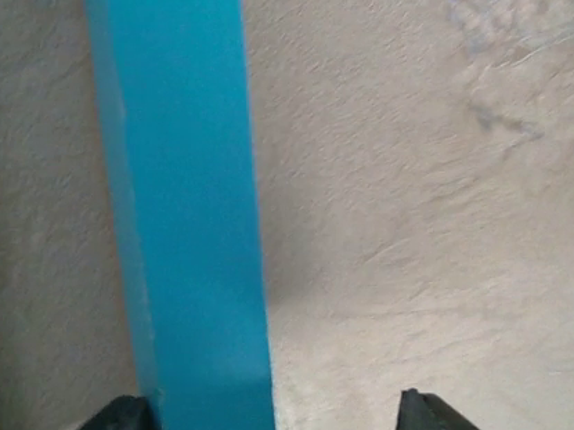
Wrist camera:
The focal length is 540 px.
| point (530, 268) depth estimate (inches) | 6.2 |
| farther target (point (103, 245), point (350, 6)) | point (350, 6) |
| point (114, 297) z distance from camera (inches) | 3.9 |
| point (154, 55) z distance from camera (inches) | 3.1 |
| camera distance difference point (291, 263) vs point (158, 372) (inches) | 1.4 |
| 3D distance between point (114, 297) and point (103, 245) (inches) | 0.4 |
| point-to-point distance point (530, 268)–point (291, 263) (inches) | 3.1 |
